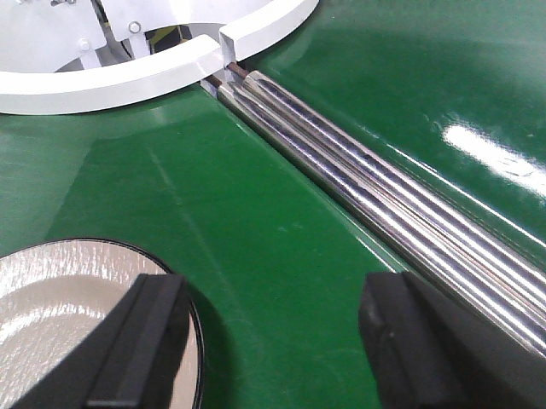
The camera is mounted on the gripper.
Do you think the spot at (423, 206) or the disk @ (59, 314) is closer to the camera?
the disk @ (59, 314)
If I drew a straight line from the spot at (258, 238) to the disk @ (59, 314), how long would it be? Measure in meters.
0.168m
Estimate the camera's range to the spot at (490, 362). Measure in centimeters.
7.3cm
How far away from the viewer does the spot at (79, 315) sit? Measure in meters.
0.315m
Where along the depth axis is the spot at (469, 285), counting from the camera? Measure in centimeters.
35.1cm
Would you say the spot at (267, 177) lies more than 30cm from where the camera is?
yes
